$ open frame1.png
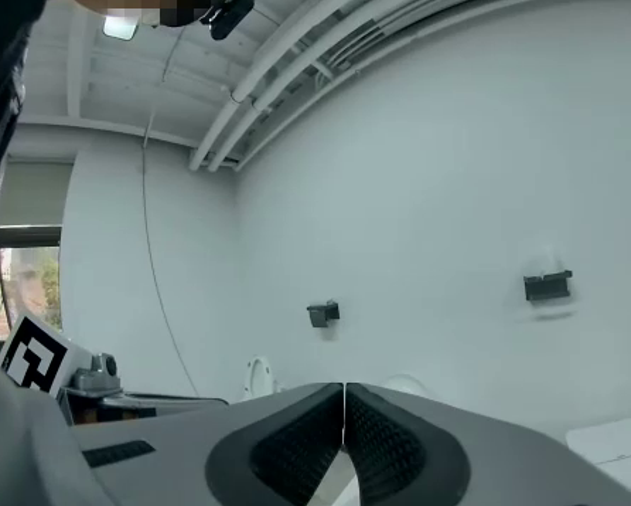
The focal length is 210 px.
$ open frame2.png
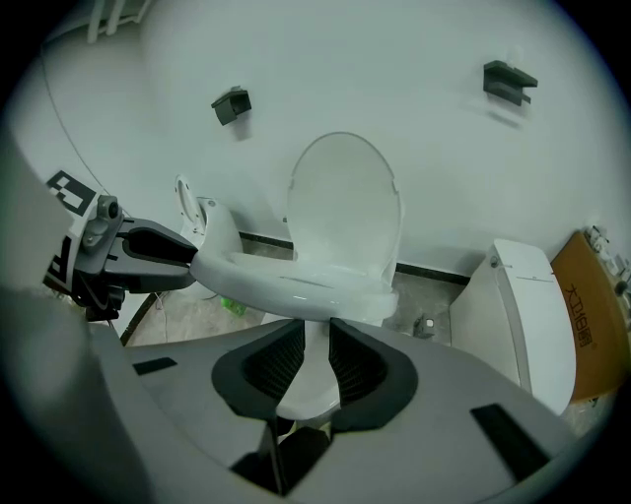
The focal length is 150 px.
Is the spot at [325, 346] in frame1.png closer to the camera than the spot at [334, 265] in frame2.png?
no
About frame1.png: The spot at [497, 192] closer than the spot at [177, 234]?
yes
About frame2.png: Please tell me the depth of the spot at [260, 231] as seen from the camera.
49.7 inches
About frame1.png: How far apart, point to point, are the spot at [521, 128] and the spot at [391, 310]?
41.0 inches
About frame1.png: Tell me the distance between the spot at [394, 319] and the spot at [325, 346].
20.9 inches
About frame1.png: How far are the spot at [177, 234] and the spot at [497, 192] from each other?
88.8 inches
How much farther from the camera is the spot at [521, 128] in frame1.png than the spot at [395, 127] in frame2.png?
7.2 inches
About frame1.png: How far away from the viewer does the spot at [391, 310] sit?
39.7 inches
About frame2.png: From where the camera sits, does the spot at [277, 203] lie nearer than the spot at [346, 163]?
no
